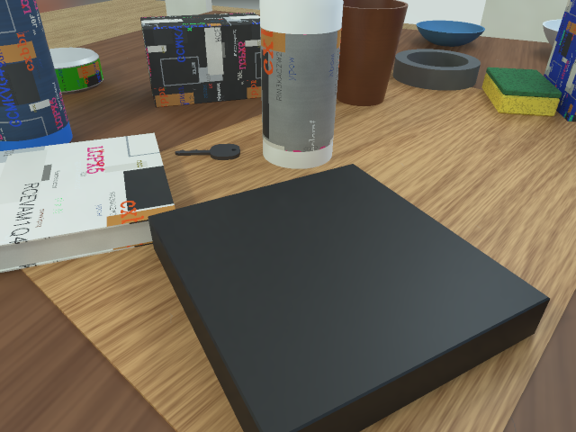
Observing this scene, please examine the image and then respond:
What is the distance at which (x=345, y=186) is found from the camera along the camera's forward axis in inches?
11.37

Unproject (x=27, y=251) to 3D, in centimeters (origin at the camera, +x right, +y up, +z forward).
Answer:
(-14.7, -2.0, 25.3)

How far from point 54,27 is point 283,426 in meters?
4.88

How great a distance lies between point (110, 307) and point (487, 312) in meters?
0.18

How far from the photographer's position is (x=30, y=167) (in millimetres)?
320

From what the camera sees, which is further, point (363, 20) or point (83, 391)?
point (363, 20)

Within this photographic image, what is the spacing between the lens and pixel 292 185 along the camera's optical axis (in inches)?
11.37

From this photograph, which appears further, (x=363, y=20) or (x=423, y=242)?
(x=363, y=20)

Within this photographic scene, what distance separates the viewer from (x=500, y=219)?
304 mm

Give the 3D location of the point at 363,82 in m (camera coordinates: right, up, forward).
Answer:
(0.079, 0.141, 0.470)

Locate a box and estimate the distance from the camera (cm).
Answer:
(202, 58), 46.9 cm

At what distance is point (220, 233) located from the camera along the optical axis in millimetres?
244

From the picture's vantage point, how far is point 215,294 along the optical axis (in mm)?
204

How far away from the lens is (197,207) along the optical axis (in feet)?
0.87

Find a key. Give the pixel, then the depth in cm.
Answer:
(215, 152), 37.9 cm

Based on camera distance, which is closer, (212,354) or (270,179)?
(212,354)

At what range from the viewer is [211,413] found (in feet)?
0.60

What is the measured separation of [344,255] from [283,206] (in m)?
0.06

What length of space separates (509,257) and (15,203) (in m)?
0.31
